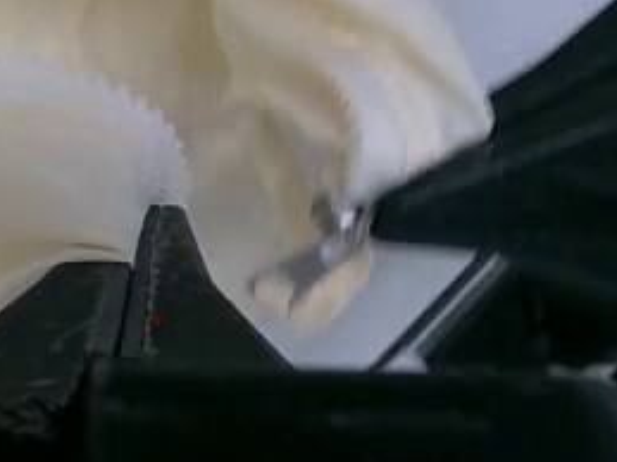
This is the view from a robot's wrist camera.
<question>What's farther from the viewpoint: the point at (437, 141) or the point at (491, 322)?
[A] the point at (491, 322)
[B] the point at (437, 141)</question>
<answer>A</answer>
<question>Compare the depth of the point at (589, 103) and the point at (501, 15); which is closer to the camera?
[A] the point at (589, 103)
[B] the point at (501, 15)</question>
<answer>A</answer>
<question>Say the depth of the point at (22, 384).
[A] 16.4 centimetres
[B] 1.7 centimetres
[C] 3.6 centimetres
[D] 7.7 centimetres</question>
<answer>D</answer>
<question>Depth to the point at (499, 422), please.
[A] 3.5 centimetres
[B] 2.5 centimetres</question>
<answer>A</answer>
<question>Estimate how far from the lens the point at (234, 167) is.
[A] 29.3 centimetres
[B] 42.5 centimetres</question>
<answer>B</answer>
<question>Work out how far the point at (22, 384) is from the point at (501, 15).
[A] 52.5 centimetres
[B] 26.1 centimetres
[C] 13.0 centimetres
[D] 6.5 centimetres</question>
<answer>A</answer>
